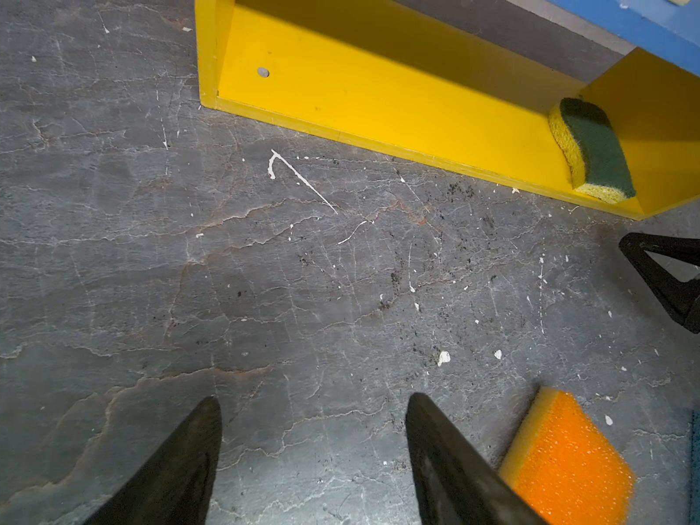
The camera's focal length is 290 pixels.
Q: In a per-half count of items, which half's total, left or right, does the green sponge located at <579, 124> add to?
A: right
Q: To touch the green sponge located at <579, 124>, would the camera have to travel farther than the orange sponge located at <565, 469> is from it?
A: yes
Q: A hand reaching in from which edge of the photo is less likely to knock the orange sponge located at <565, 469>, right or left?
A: left
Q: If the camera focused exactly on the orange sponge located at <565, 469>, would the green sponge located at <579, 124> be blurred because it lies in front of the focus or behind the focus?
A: behind the focus
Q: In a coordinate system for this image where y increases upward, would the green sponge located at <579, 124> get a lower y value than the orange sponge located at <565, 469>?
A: no
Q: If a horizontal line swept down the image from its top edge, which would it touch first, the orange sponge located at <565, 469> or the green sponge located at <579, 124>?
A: the green sponge
